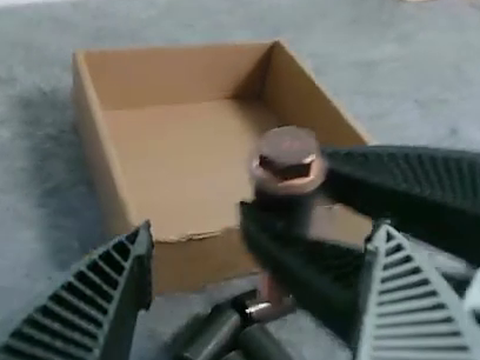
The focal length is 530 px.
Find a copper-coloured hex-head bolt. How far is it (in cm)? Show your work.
Pixel: (286, 165)
Edge pixels: (251, 160), (324, 160)
Size in pixels = 324 − 251 = 73 px
Actual size ≈ 1.8 cm
Distance from the camera = focal length × actual size ÷ size in pixels = 530 × 1.8 ÷ 73 = 13.1 cm
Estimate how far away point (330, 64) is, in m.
0.49
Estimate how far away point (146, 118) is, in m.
0.38
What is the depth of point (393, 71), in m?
0.49
